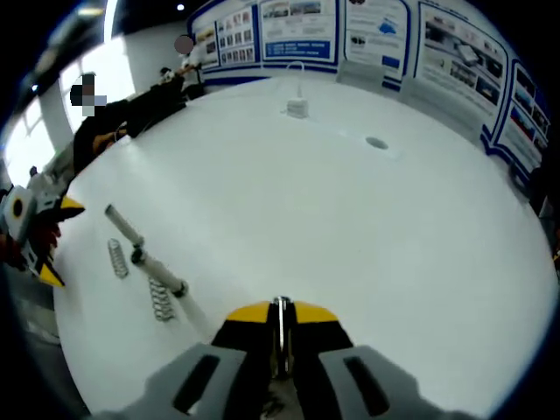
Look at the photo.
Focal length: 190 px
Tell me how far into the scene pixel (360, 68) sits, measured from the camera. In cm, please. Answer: 117.9 cm
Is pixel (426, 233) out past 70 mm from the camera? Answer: yes
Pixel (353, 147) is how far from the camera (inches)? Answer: 10.2 in
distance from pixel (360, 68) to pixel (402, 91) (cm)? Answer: 103.8 cm
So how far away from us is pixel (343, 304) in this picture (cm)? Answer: 11.9 cm
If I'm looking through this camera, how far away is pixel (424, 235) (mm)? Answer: 152 mm
